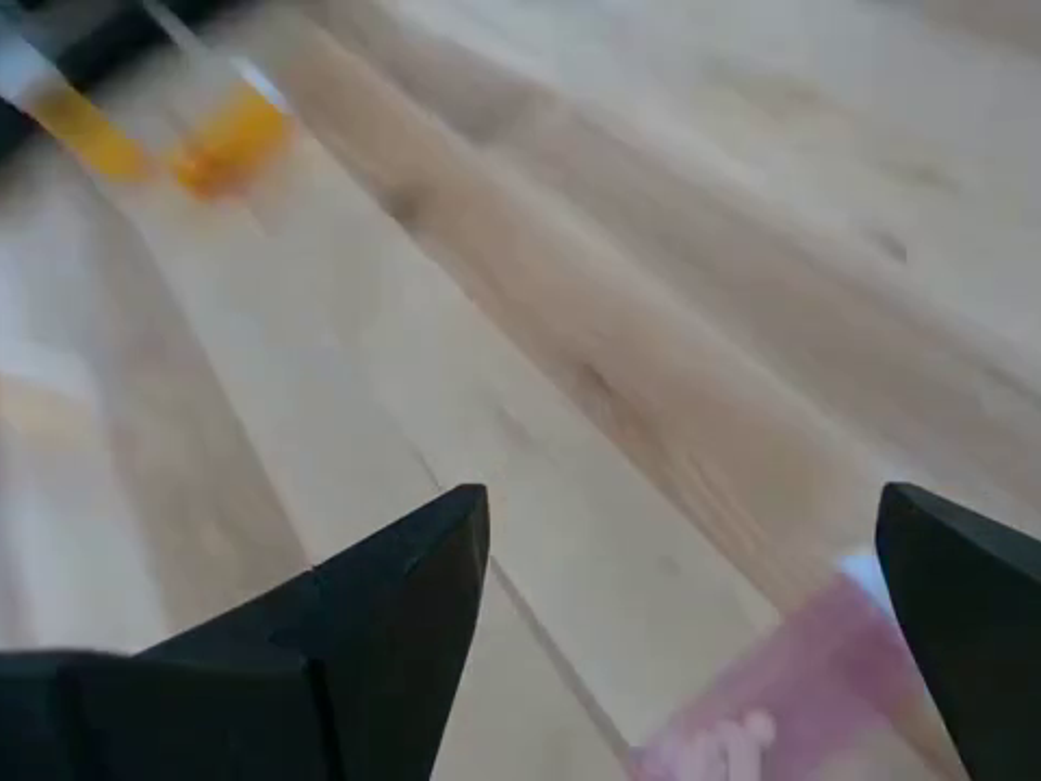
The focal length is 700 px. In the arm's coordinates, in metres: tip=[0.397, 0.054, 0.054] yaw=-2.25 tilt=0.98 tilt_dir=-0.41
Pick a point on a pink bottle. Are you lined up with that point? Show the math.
Pink bottle: pixel (788, 693)
Spot straight below the gripper: (766, 612)
Error right in the image ≈ 0.002 m
Error up in the image ≈ -0.017 m
Image right, in the arm's axes = (cos(yaw), sin(yaw)) = (cos(-2.25), sin(-2.25)) = (-0.628, -0.778)
Image up, in the arm's axes = (-sin(yaw), cos(yaw)) = (0.778, -0.628)
Move = error right × image right + error up × image up = 0.002 × (-0.628, -0.778) + (-0.017) × (0.778, -0.628) = (-0.014, 0.009) m
Goal = tip + move = (0.397, 0.054) + (-0.014, 0.009) = (0.383, 0.063) m
Distance to move = √((-0.014)² + 0.009²) = 0.017 m
Lined up (within 0.02 m)? 0.017 < 0.02, so yes
